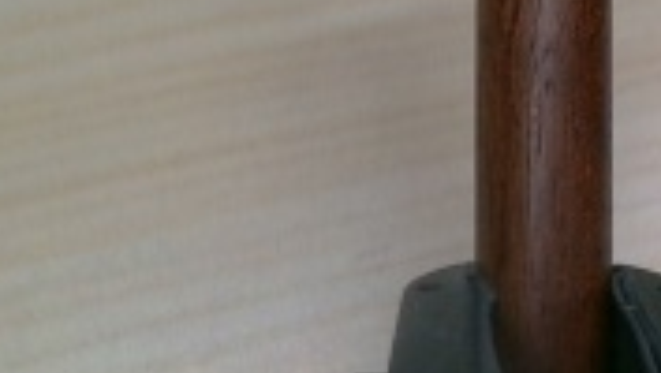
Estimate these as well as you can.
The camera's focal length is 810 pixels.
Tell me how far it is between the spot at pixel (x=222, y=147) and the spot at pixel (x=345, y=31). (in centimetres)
3.6 cm
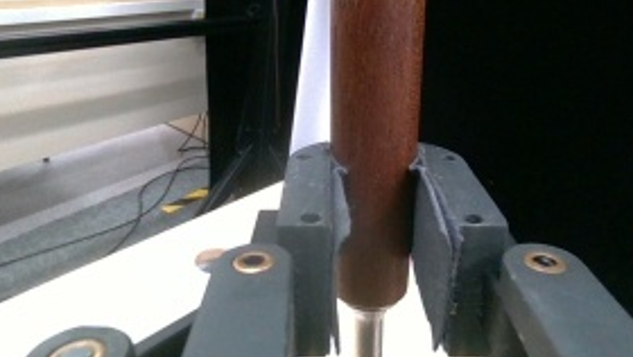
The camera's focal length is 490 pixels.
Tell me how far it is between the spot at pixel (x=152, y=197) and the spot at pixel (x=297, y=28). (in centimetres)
84.6 cm
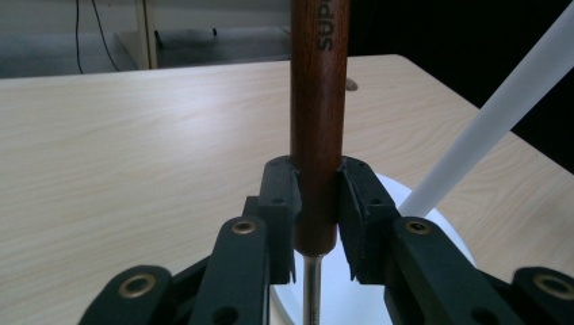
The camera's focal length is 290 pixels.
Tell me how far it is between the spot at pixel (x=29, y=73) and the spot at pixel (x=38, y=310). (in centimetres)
145.3 cm
